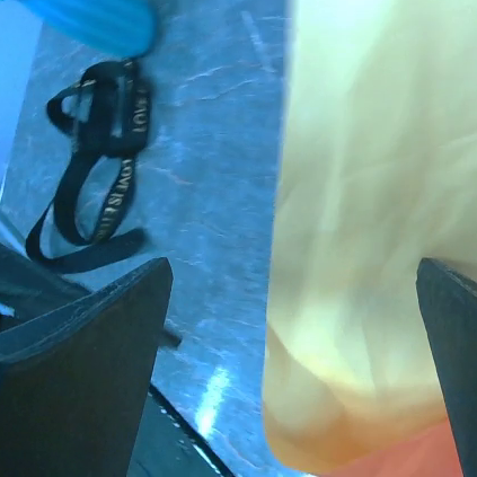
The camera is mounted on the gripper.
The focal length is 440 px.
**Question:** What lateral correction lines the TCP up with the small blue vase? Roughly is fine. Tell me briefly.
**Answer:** Probably 7 inches left.

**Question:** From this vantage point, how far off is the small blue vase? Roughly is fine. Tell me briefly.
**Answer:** It's about 14 inches away.

